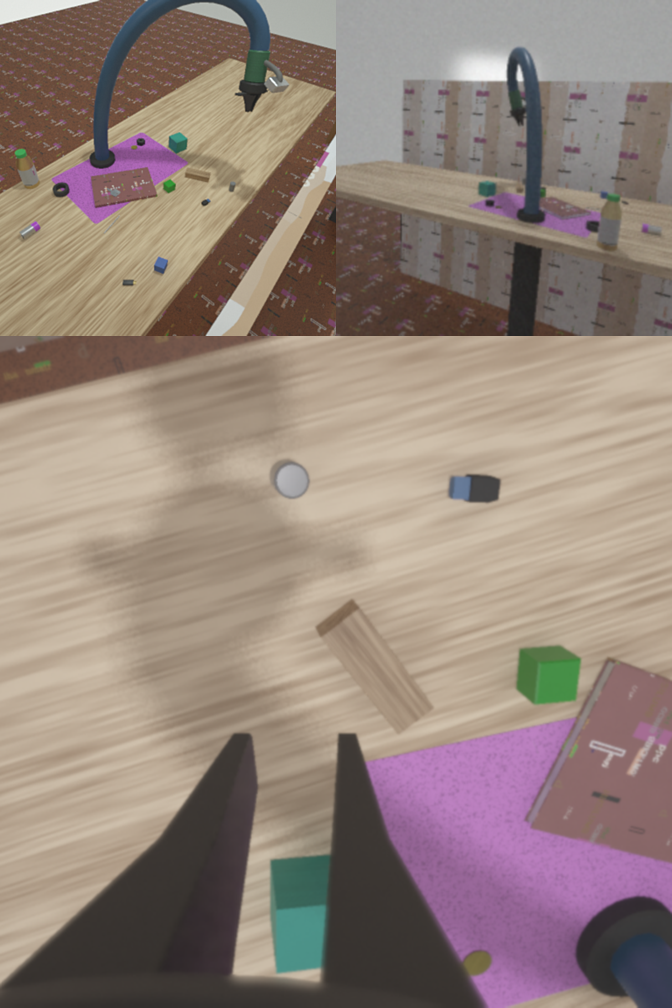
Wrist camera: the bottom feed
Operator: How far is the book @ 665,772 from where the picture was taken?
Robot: 0.459 meters
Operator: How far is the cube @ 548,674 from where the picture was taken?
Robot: 0.393 meters
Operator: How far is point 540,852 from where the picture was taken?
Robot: 0.479 meters
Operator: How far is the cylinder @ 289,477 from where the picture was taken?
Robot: 0.322 meters
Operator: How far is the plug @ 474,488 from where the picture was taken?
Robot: 0.362 meters
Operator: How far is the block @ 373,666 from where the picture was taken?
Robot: 0.378 meters
